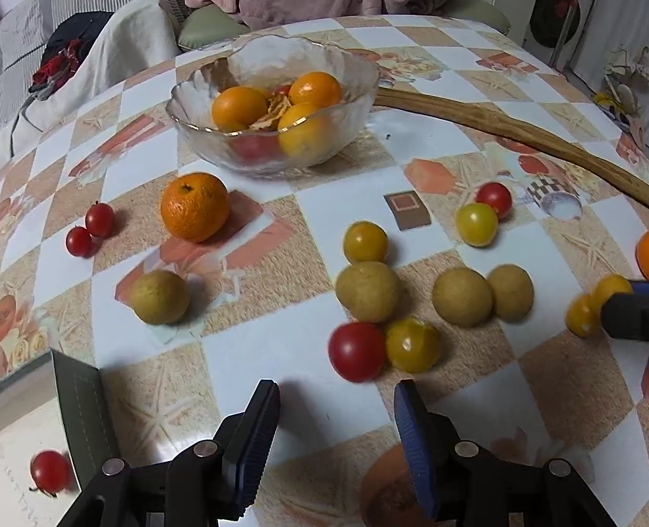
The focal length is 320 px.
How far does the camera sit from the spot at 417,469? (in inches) 2.9 in.
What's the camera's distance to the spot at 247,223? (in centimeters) 16.7 cm.
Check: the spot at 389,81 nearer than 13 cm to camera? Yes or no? No.
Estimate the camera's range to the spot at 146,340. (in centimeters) 13.6 cm.
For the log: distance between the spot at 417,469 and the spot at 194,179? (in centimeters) 15.4 cm.
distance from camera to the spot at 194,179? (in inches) 5.8 in.
